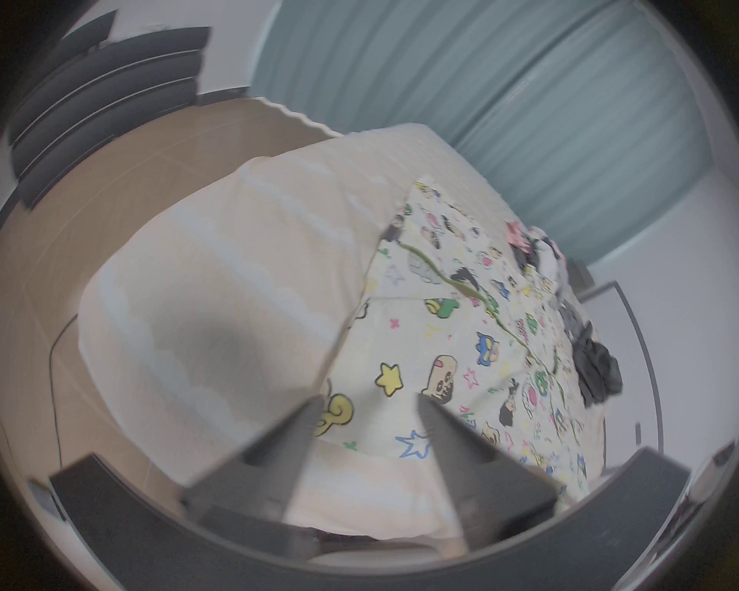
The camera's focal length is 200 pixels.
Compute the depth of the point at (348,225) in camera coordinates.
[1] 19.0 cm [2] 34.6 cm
[1]

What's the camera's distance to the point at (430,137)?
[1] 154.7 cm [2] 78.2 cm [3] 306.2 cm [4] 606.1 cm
[2]

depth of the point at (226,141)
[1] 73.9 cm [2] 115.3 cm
[1]

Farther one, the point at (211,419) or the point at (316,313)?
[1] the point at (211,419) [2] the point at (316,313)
[2]

